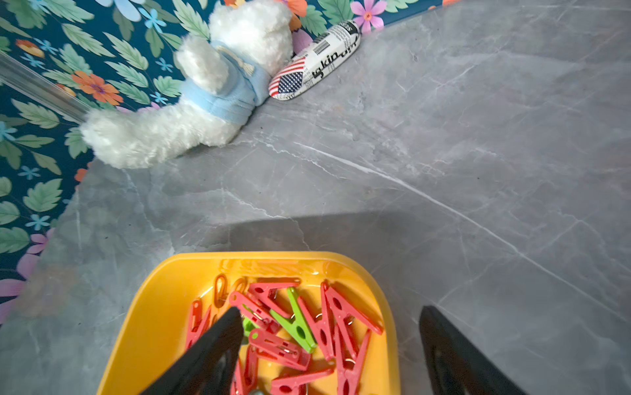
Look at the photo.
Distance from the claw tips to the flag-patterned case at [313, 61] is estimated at 31.8 cm.
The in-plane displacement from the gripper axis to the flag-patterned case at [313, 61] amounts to 1.9 cm to the left and 10.3 cm up.
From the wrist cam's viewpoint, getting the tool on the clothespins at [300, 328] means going down.
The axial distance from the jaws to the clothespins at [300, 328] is 6.7 cm.
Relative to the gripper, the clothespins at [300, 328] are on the left.
